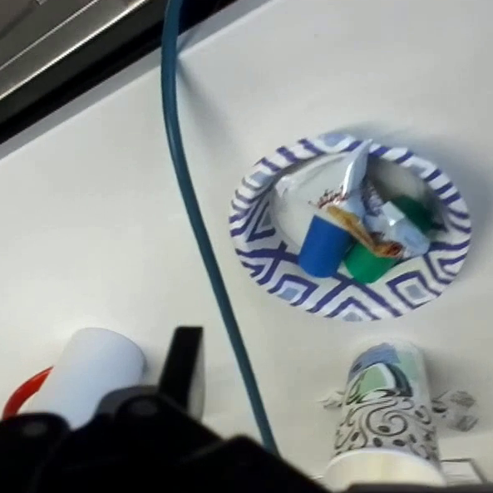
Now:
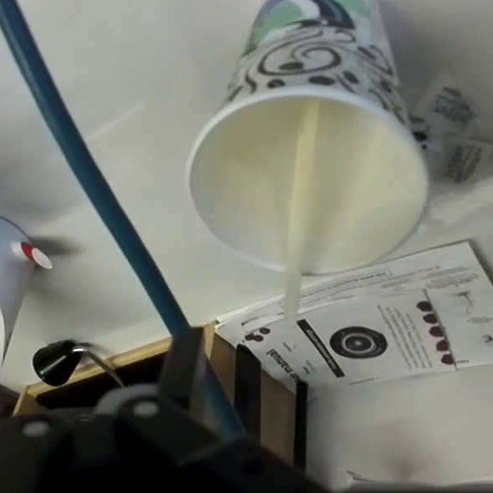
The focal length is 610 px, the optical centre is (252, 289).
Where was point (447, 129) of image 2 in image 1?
[458, 409]
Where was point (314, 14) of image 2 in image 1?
[392, 384]
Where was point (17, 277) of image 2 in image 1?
hidden
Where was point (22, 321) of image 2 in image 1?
hidden
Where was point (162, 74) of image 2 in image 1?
[292, 364]
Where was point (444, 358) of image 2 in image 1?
out of view
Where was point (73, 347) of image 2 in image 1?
hidden
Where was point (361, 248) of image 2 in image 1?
out of view
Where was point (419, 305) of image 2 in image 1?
hidden
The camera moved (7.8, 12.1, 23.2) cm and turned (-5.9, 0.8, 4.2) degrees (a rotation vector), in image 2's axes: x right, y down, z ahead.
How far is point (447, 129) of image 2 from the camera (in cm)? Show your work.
In image 1: (458, 409)
Lens distortion: small
With the camera's turn undone = (458, 409) rotated by (5.9, -0.8, -4.2) degrees = (452, 330)
Disparity in y = 330 - 129 = 201 px
Pixels from centre = 330 - 289 = 41 px
Depth = (focal length * move down - pixels from centre * move ahead) / disparity = (610 * 12.1 - 41 * 23.2) / 201 = (7381 - 951.2) / 201 = 6429.8 / 201 = 32.0 cm
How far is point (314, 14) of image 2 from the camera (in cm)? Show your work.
In image 1: (392, 384)
Lens distortion: small
With the camera's turn undone = (392, 384) rotated by (5.9, -0.8, -4.2) degrees = (386, 310)
Disparity in y = 310 - 14 = 296 px
Pixels from centre = 310 - 289 = 21 px
Depth = (focal length * move down - pixels from centre * move ahead) / disparity = (610 * 12.1 - 21 * 23.2) / 296 = (7381 - 487.2) / 296 = 6893.8 / 296 = 23.3 cm
